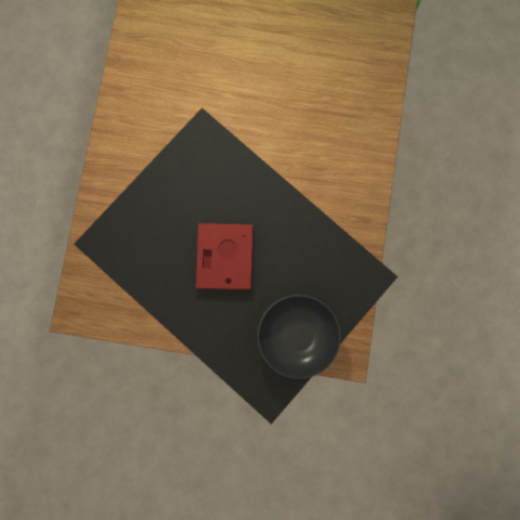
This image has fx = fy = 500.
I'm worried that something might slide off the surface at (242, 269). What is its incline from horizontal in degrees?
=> 0
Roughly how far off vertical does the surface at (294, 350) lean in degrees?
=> 86
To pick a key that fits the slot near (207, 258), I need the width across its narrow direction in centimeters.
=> 2.0
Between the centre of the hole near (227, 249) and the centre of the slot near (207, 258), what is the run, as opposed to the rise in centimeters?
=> 5.2
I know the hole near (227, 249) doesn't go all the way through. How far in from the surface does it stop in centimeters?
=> 0.5
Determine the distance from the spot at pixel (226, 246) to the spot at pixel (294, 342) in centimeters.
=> 27.0
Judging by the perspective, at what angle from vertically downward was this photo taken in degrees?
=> 6
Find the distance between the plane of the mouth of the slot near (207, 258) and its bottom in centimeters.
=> 1.7
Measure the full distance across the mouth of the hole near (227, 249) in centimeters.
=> 4.6
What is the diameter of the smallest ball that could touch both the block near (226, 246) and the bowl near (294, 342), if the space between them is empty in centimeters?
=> 6.3
